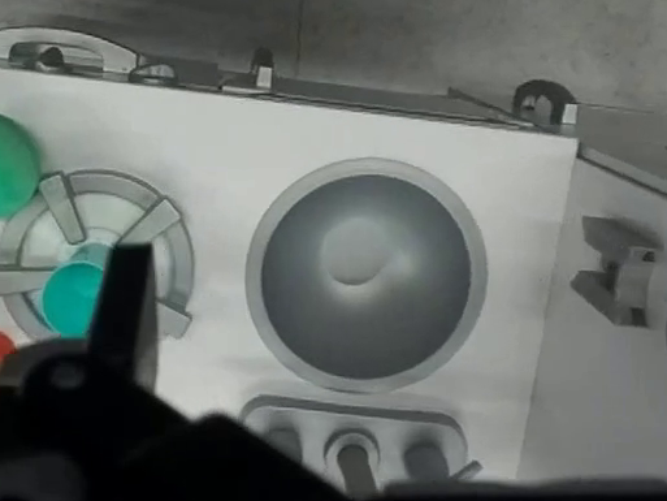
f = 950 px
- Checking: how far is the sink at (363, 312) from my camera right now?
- 67.7 centimetres
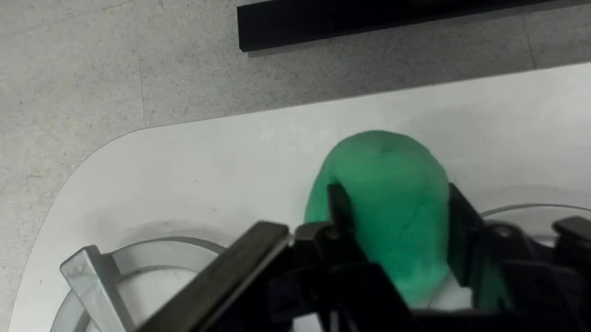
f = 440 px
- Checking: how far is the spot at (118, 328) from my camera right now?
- 22.7 centimetres
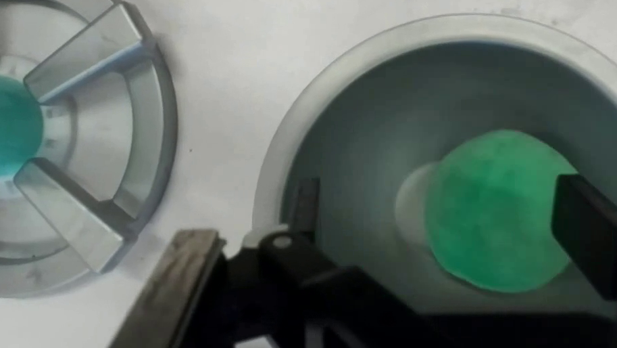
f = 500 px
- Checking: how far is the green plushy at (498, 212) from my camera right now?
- 17.9 centimetres
